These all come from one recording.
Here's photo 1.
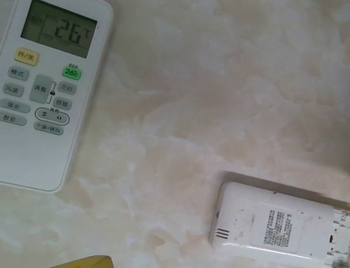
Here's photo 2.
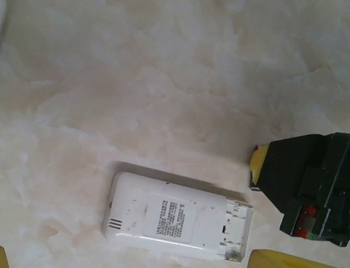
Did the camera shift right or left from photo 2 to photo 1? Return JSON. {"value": "left"}
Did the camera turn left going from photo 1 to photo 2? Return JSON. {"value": "no"}
